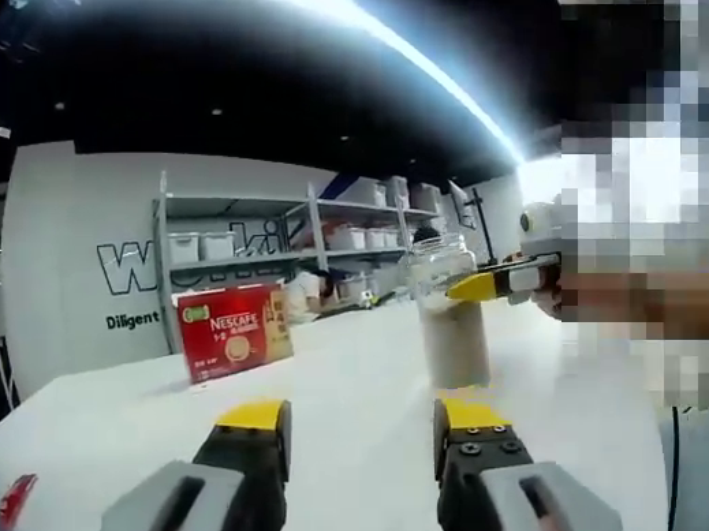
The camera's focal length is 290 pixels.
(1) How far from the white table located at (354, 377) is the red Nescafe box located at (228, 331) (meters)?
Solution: Best guess: 0.282m.
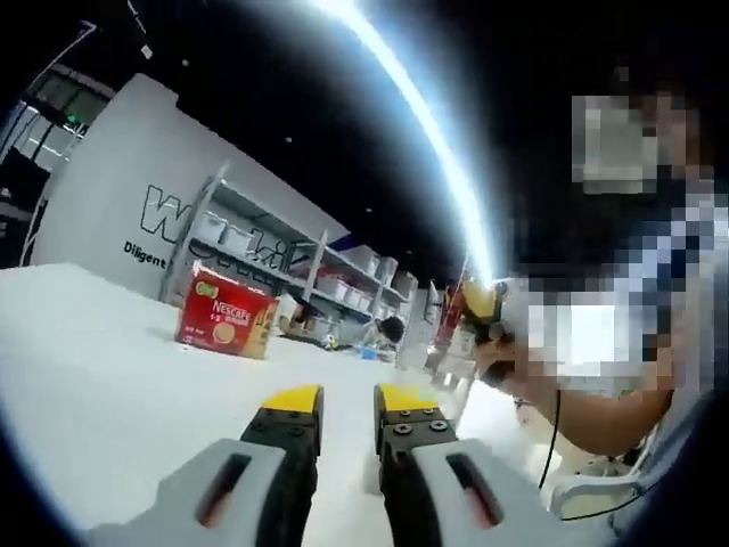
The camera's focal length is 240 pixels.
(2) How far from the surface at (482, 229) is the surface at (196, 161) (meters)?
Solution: Best guess: 3.797m.
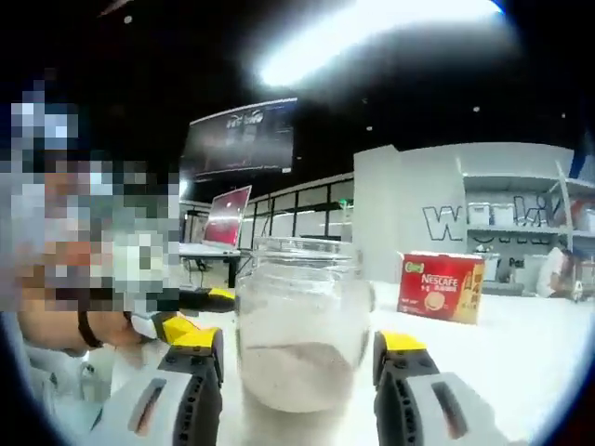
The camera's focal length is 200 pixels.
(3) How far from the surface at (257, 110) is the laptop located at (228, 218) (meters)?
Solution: Best guess: 0.485m.
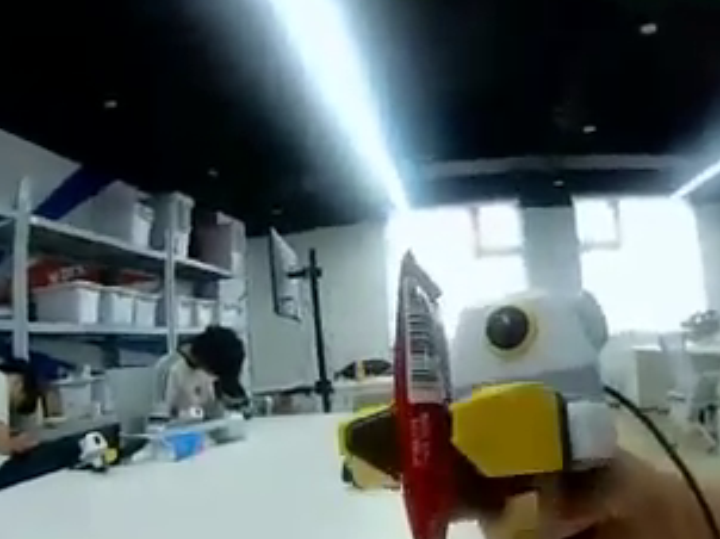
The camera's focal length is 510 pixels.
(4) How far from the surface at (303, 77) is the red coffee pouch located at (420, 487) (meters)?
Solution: Best guess: 3.141m.
